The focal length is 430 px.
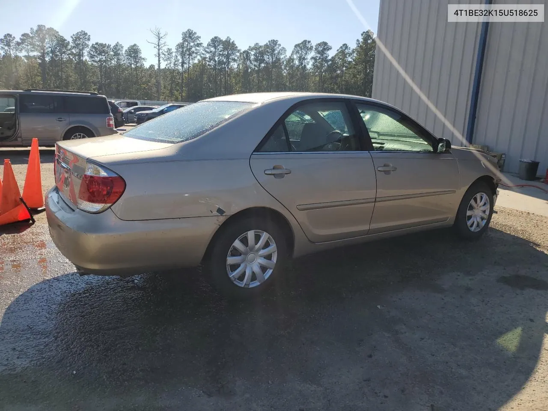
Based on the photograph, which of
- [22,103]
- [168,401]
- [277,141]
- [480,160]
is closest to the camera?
[168,401]

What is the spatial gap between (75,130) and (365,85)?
54.9 metres

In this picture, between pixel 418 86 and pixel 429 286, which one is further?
pixel 418 86

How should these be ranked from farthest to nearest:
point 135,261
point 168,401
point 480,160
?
point 480,160, point 135,261, point 168,401

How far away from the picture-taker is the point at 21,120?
1108cm

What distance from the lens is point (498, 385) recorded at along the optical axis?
253 centimetres

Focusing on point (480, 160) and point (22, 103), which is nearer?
point (480, 160)

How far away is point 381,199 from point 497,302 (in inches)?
51.1

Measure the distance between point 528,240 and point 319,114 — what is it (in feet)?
11.1

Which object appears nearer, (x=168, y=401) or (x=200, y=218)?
(x=168, y=401)

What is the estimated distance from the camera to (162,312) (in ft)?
10.6

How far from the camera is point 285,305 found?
3436 mm

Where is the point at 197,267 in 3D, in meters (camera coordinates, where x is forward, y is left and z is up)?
(4.03, 0.73, -0.59)

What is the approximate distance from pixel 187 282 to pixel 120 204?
1235 mm

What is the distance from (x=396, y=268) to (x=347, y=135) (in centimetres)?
145

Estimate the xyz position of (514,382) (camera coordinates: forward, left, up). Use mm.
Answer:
(2561, -1445, -1065)

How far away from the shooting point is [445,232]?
5.49 meters

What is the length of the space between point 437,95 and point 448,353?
11.0 m

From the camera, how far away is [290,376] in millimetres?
2539

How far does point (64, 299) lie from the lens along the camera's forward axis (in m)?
3.43

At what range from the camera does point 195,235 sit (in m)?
3.01

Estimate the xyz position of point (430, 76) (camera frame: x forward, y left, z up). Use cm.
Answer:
(1250, -458, 378)

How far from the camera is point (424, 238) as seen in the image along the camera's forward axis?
5273 millimetres
